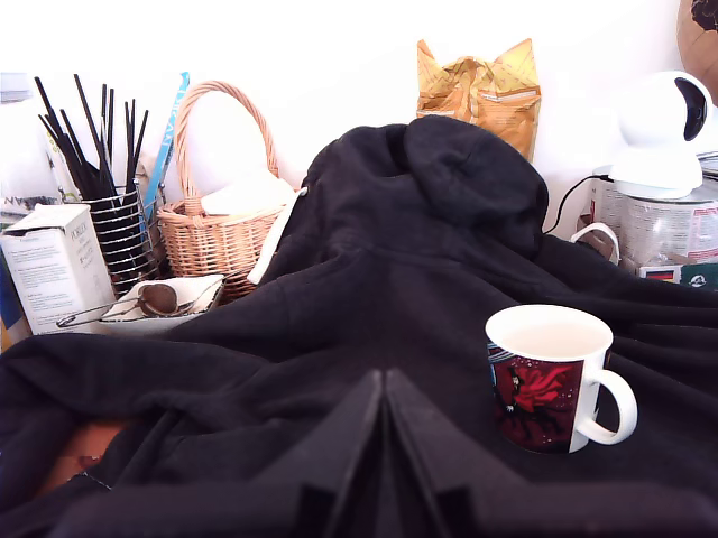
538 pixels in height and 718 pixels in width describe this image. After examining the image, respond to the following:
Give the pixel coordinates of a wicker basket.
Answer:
(219, 224)

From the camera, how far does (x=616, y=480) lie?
1.020ft

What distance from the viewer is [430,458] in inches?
3.39

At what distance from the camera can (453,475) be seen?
3.14 inches

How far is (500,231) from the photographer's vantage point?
580 mm

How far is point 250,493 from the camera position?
57 mm

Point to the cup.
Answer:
[550,380]

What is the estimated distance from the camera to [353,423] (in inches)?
3.94

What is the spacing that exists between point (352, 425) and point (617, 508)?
0.06 metres

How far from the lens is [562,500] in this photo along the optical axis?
0.179 feet

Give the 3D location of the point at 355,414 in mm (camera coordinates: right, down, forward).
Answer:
(-2, 30, 104)

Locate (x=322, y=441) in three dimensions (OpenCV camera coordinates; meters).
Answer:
(-0.007, 0.032, 0.093)

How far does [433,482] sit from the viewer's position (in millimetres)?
80
